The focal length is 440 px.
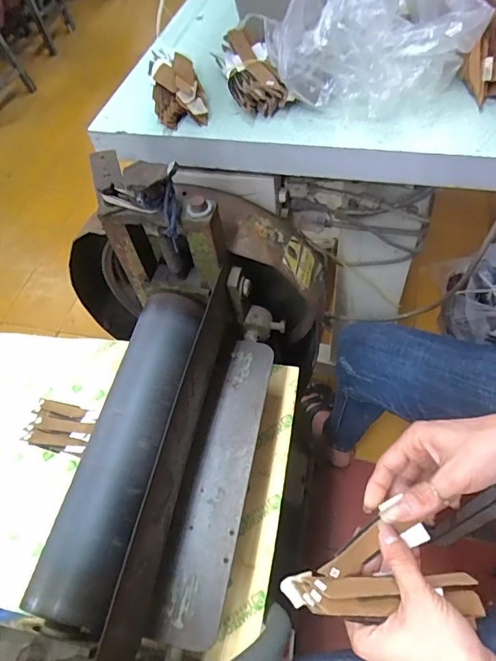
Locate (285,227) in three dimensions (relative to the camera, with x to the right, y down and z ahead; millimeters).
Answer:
(43, -118, 509)

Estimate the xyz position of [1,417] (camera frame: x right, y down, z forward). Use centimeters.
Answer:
(-34.9, 12.3, 62.5)

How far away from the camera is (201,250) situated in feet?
1.43

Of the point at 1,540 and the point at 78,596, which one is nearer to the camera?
the point at 78,596

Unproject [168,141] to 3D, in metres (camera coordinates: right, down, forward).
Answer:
(-0.087, -0.207, 0.485)

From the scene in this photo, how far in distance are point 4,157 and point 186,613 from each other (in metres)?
1.96

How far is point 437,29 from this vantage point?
1.280 ft

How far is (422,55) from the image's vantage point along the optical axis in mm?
399

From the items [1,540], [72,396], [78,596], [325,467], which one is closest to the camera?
[78,596]

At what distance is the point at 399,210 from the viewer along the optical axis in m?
0.58

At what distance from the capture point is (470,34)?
0.39 m

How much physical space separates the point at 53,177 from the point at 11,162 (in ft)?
1.03

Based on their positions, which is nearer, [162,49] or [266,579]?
[266,579]

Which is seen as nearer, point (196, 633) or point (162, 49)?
point (196, 633)

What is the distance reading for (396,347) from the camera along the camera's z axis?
0.58m

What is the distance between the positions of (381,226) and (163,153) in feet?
1.02

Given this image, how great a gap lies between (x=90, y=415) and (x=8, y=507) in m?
0.14

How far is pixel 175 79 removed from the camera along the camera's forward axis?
0.48 m

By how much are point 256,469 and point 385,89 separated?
414 millimetres

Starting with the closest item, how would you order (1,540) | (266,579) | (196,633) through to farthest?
(196,633), (266,579), (1,540)

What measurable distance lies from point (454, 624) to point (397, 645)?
40 millimetres

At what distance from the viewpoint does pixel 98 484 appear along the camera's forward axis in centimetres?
36.9

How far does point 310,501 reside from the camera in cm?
96.2
